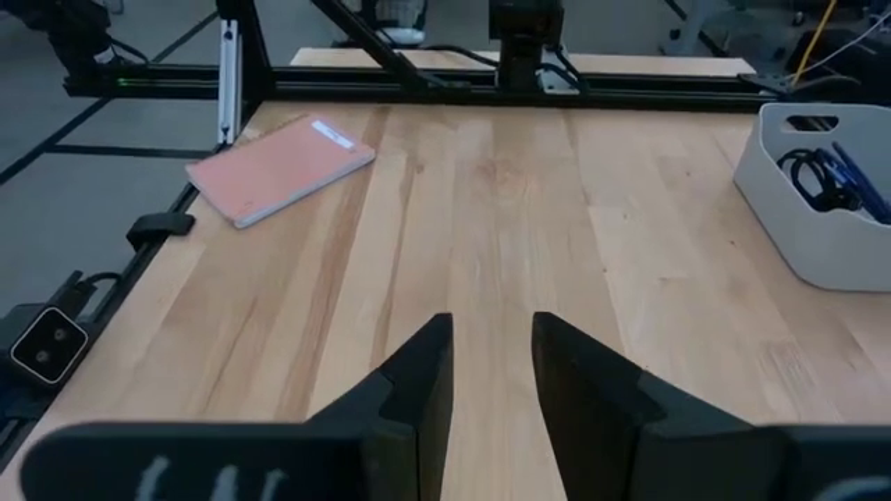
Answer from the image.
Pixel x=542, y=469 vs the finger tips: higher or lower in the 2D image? Lower.
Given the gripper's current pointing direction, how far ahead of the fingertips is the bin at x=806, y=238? 26 cm.
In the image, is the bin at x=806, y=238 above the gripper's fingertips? Yes.
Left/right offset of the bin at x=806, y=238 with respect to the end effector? 29 cm right.
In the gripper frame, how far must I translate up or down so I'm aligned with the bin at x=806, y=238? 7 cm down.
